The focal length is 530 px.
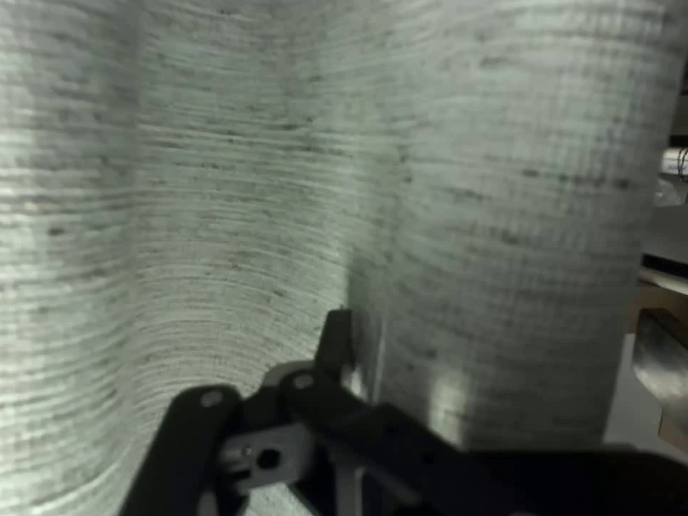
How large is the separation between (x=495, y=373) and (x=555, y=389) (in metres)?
0.01

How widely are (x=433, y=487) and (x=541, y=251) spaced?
0.04 metres

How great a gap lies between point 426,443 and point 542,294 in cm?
3.3

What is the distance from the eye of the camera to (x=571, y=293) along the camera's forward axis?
0.298ft

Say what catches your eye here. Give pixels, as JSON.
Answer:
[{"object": "curtain", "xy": [359, 179]}]

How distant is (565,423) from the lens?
3.77 inches

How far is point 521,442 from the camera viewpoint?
99mm

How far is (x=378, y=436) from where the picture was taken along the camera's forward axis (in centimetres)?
9.0

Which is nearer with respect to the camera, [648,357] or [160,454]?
[160,454]

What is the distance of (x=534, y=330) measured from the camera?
0.305 feet

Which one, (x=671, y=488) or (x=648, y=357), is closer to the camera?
(x=671, y=488)

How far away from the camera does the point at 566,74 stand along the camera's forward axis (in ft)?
0.28

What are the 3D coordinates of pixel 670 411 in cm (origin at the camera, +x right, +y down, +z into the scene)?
(8.6, 4.1, 13.2)

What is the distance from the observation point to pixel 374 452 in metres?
0.09

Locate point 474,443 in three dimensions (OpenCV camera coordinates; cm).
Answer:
(2.6, 3.6, 10.1)

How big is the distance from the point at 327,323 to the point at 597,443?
72 millimetres

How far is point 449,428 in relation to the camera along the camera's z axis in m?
0.10
